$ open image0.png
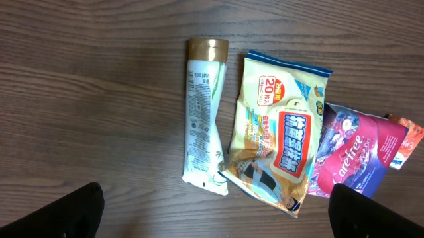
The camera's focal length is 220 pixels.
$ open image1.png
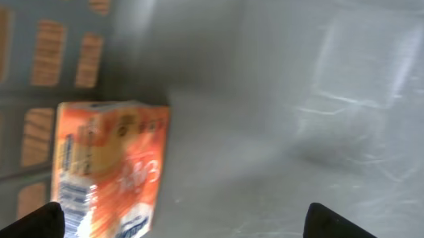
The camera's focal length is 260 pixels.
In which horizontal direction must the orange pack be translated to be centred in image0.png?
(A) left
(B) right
A
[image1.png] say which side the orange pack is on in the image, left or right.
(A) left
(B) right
A
